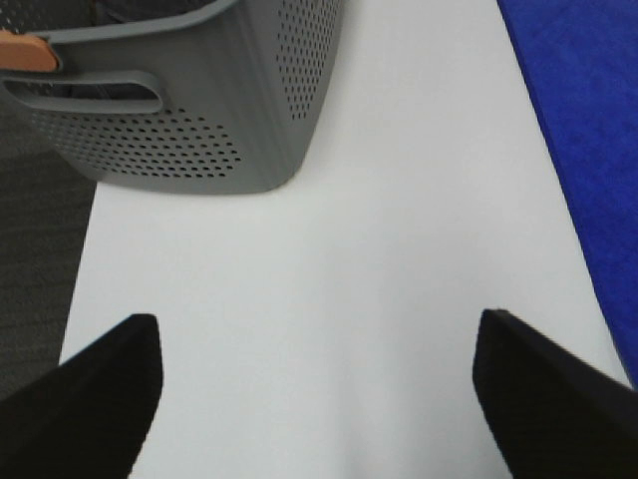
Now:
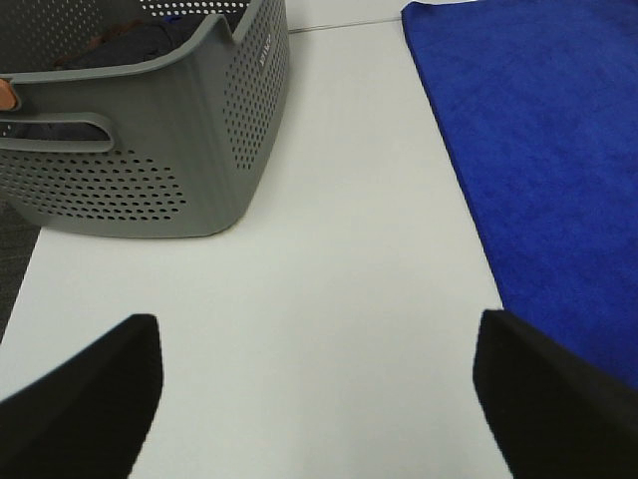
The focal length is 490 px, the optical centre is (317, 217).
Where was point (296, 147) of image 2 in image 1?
[354, 87]
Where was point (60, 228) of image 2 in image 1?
[116, 183]
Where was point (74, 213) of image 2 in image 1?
[128, 170]
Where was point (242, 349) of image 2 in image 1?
[304, 313]
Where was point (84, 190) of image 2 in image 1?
[136, 148]
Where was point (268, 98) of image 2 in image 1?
[323, 32]
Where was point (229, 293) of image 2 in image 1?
[289, 253]
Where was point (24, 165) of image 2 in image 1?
[74, 124]
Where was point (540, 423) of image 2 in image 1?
on the gripper
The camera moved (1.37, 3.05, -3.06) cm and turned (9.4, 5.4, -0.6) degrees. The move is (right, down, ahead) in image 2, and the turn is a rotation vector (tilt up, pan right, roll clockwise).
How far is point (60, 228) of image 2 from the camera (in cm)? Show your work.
In image 1: (116, 183)
Lens distortion: small
Without the rotation = (116, 183) rotated by (-9.4, -5.4, 0.6) degrees = (59, 261)
Disparity in y = 261 - 228 = 33 px
Pixels from centre = 261 - 217 = 44 px
Depth = (focal length × move down - pixels from centre × move ahead) / disparity = (490 × 3.05 - 44 × (-3.06)) / 33 = (1494.5 - (-134.64)) / 33 = 1629.14 / 33 = 49.4 cm
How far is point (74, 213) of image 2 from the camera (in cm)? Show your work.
In image 1: (128, 170)
Lens distortion: small
Without the rotation = (128, 170) rotated by (-9.4, -5.4, 0.6) degrees = (73, 248)
Disparity in y = 248 - 213 = 35 px
Pixels from centre = 248 - 217 = 31 px
Depth = (focal length × move down - pixels from centre × move ahead) / disparity = (490 × 3.05 - 31 × (-3.06)) / 35 = (1494.5 - (-94.86)) / 35 = 1589.36 / 35 = 45.4 cm
